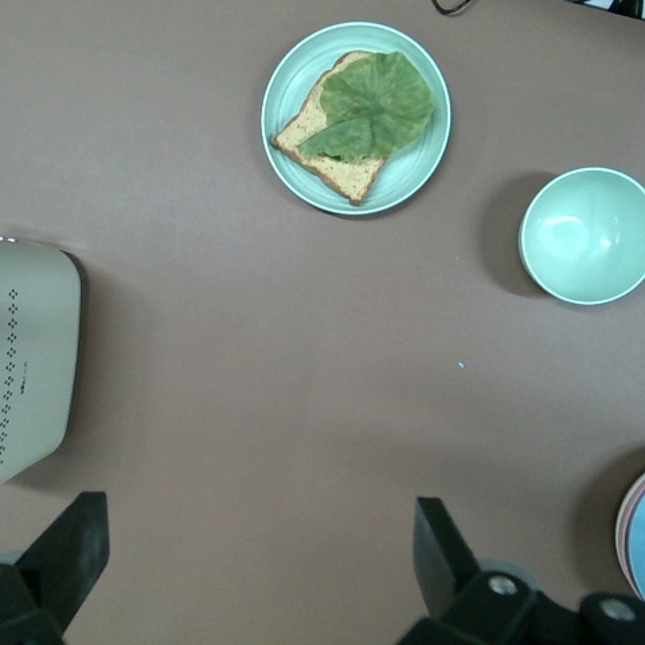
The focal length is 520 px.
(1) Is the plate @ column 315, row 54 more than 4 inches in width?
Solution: yes
